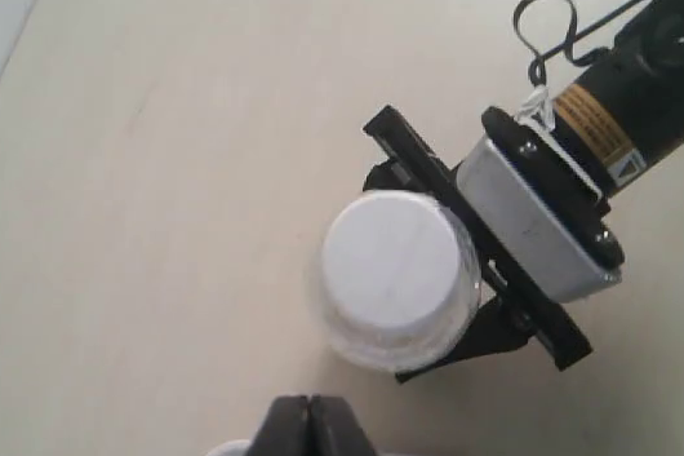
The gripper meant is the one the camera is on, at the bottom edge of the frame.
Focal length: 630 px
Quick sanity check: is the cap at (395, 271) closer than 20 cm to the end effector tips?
yes
